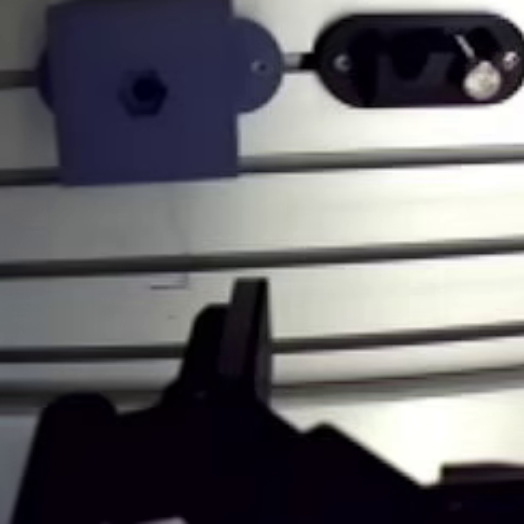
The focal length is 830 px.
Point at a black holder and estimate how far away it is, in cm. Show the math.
Pixel: (421, 59)
Endpoints: (419, 14), (419, 106)
Span in pixels = 106 - 14 = 92 px
True span ≈ 4.5 cm
Distance from the camera = focal length * true span / span in pixels = 830 * 4.5 / 92 = 40.6 cm
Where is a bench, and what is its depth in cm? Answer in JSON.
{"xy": [497, 218], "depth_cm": 42.6}
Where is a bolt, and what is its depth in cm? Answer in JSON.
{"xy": [484, 78], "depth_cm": 35.3}
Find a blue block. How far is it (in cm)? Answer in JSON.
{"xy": [145, 89], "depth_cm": 33.0}
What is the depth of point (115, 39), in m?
0.315
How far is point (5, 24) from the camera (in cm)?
37.4
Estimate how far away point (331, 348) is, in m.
0.442
